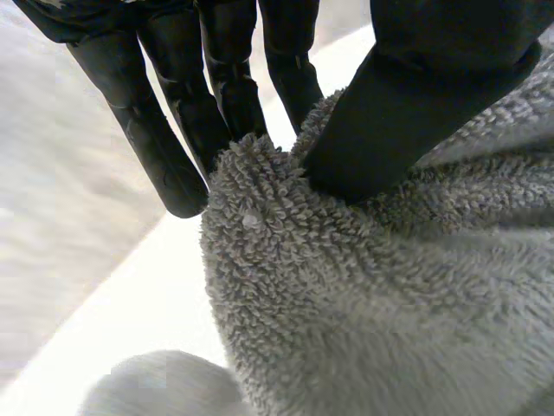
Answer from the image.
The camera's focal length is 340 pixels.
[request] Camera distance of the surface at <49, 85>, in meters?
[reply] Its depth is about 0.490 m.
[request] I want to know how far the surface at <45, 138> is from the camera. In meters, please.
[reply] It's about 0.488 m away.
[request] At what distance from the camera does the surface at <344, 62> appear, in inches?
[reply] I'd say 24.9 in.
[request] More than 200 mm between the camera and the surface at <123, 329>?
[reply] yep
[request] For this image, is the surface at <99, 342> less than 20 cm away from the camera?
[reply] nope
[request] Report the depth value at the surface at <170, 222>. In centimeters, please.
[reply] Its depth is about 55.8 cm.
